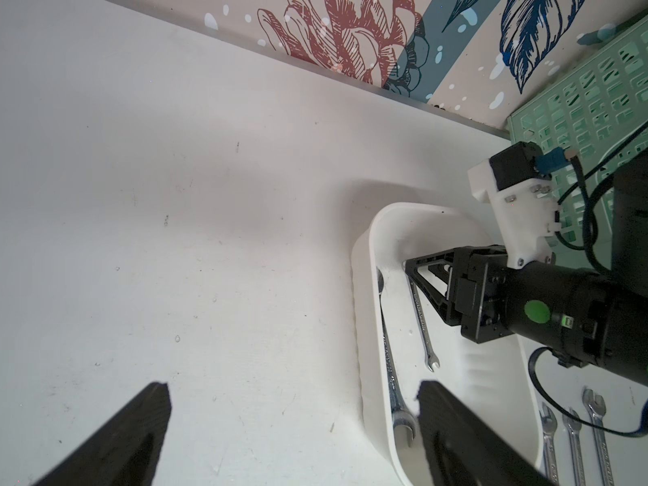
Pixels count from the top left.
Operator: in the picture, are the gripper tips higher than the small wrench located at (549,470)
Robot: Yes.
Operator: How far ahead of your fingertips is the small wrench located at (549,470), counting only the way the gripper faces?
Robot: 10.6 cm.
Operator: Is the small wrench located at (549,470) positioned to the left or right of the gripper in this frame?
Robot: Right.
